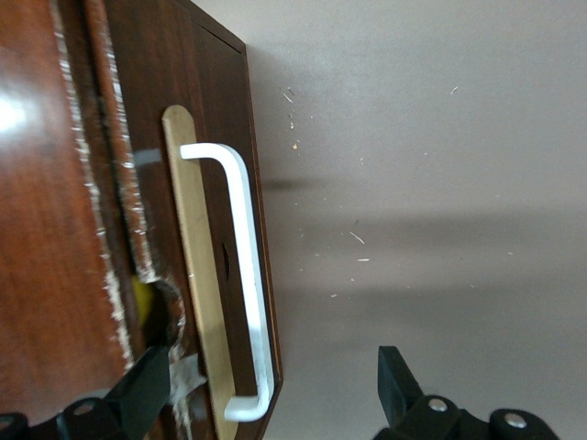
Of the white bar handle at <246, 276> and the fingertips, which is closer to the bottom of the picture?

The fingertips

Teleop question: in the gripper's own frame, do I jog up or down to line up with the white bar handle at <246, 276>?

Up

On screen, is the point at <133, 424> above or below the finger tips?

Below

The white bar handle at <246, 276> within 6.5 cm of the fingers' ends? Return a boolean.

True

